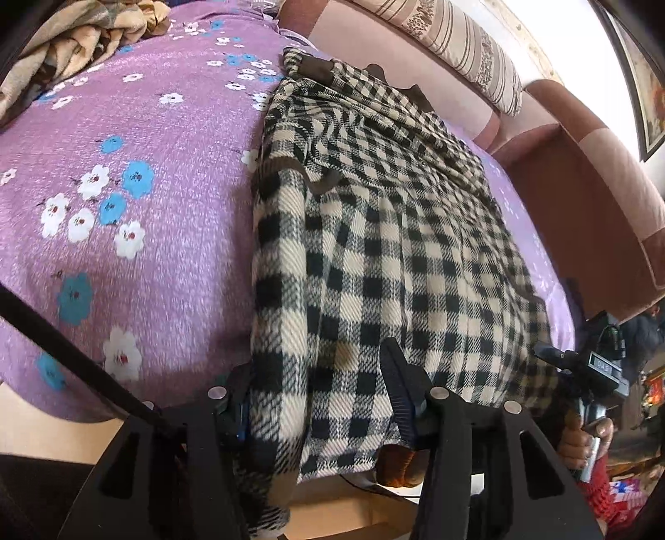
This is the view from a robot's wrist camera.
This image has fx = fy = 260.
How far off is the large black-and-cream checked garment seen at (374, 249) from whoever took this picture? approx. 7 inches
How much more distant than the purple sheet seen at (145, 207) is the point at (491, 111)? approx. 20 inches
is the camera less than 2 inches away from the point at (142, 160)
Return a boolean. false
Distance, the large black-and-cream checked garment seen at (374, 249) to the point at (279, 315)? approx. 4 inches
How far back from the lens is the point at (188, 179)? approx. 5 inches
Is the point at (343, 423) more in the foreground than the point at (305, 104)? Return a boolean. true
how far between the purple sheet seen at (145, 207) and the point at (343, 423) approx. 6 inches
